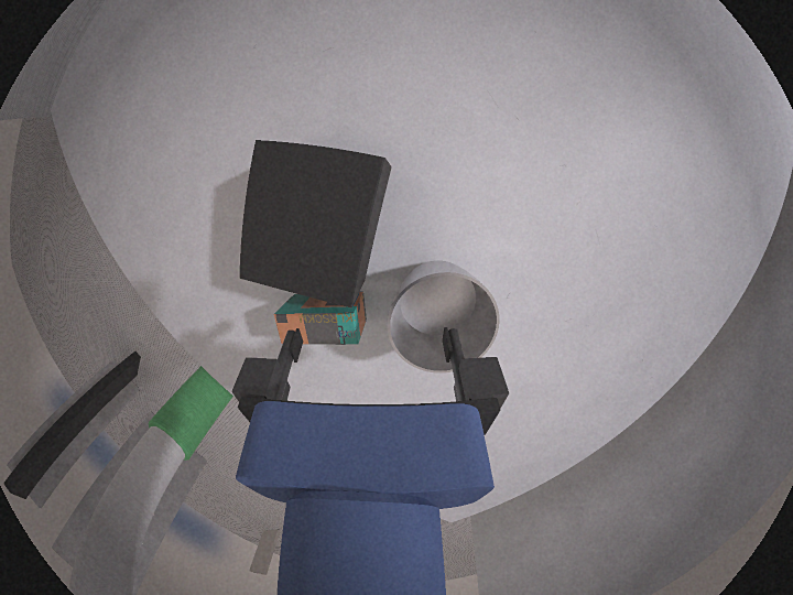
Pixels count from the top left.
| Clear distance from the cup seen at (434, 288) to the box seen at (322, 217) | 2cm |
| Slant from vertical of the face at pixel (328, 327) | 90° |
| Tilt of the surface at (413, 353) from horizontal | 85° |
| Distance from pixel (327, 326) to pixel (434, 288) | 7cm |
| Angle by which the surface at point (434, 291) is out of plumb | 90° |
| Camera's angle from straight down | 22° |
